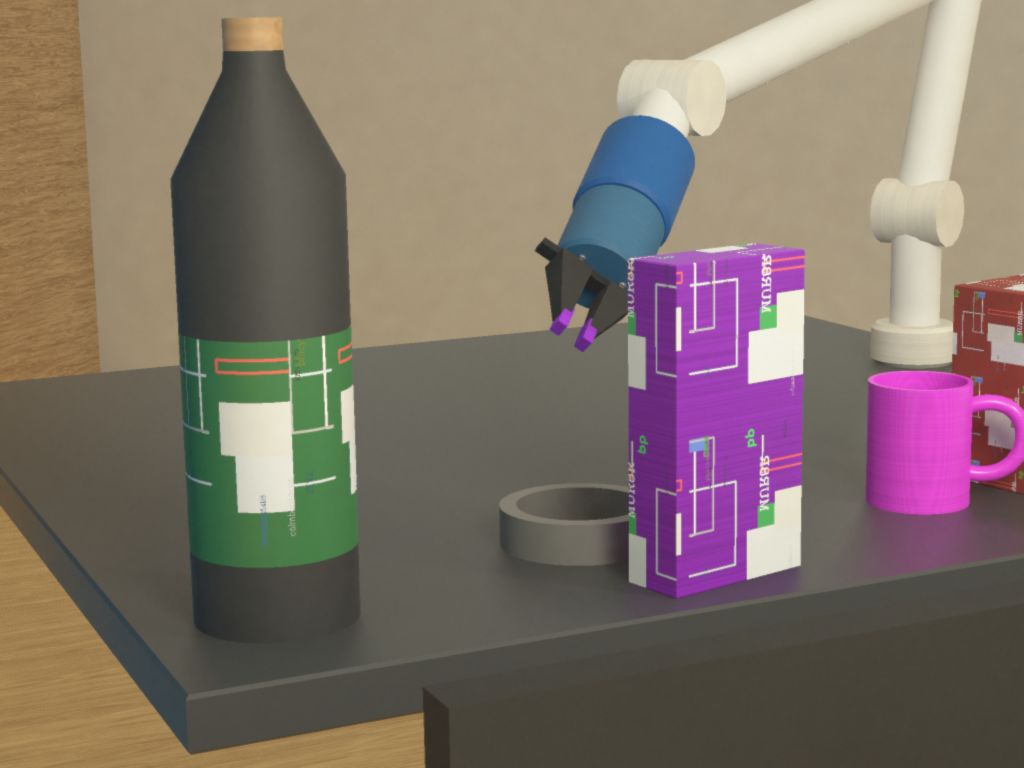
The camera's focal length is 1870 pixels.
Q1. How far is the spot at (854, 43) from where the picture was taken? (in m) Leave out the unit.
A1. 4.52

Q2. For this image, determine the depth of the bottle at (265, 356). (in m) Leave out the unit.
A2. 0.92

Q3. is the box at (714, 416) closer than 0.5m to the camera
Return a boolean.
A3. False

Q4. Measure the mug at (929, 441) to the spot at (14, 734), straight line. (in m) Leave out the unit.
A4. 2.03

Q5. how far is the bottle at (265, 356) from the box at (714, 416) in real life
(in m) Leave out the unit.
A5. 0.25

